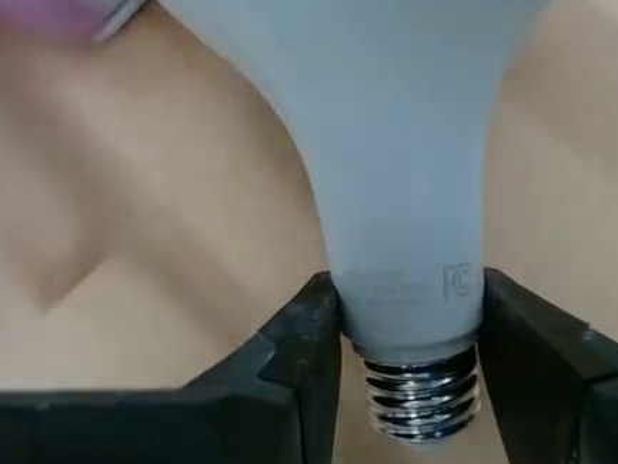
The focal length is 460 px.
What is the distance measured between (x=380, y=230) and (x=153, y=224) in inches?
2.62

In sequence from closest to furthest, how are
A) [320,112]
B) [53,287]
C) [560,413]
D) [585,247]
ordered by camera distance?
[560,413] → [320,112] → [585,247] → [53,287]

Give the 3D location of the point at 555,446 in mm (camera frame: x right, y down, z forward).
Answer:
(34, 29, 60)

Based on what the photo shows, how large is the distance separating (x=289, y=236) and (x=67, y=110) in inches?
2.83

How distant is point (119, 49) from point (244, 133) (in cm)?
4.5

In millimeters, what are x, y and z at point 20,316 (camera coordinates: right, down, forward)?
(-72, 21, 127)

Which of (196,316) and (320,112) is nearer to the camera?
(320,112)

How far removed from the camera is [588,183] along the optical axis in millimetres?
109

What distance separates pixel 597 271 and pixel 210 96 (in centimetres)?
11.0

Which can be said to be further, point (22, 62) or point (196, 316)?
point (22, 62)

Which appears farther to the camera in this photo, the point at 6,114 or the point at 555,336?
the point at 6,114

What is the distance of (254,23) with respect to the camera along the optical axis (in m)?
0.077

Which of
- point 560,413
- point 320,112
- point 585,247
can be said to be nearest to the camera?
point 560,413

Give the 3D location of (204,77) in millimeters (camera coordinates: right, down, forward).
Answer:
(-28, -42, 131)

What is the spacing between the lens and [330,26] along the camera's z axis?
73 millimetres

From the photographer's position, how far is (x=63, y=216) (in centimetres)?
13.0

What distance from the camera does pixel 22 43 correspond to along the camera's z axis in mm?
142

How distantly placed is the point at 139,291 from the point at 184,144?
0.040 metres

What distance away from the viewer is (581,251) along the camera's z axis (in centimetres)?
10.7

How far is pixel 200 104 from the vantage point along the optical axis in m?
0.130

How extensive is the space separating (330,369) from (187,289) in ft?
0.158

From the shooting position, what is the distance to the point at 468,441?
4.09 inches

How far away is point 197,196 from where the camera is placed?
0.125 meters
